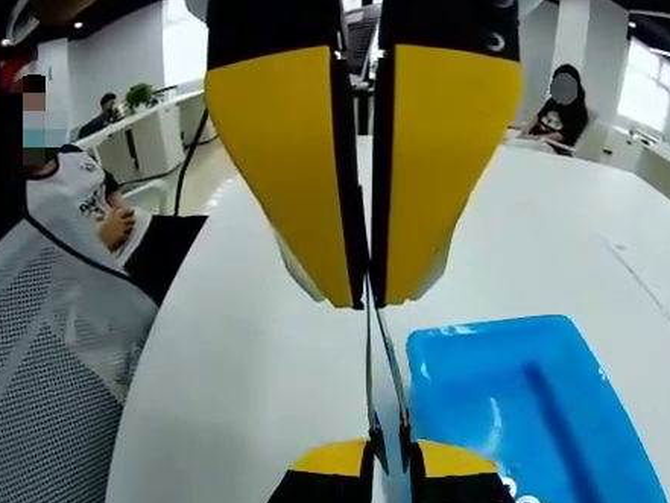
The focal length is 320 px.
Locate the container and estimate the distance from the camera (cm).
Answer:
(547, 412), 16.7 cm

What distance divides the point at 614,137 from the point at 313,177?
12.426ft

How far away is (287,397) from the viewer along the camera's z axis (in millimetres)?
205

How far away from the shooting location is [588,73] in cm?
264.8

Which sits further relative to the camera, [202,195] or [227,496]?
[202,195]

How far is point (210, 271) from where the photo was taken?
0.33 m

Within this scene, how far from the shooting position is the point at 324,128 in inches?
1.89

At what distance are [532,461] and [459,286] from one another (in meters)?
0.18

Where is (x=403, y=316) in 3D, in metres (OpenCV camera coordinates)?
(0.057, 0.055, 0.262)

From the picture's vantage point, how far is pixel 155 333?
262 mm

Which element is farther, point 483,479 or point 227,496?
point 227,496

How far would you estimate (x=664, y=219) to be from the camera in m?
0.45

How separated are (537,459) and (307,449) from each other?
15.0 centimetres

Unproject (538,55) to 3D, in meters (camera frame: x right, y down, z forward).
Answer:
(2.472, -2.772, 3.061)

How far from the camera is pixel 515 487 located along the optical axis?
0.422ft

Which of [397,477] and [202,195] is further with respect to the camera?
[202,195]

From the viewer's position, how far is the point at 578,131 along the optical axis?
64.68 inches

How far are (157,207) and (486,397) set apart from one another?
1174 millimetres
